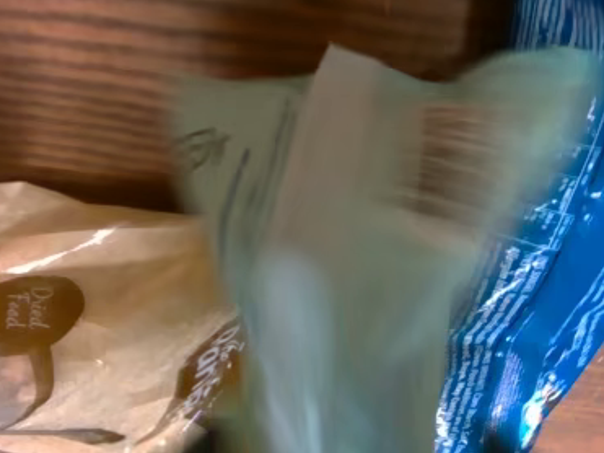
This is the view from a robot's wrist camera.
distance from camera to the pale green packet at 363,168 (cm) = 10
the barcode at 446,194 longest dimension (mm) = 23
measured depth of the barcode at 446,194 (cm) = 11
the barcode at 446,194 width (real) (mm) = 15
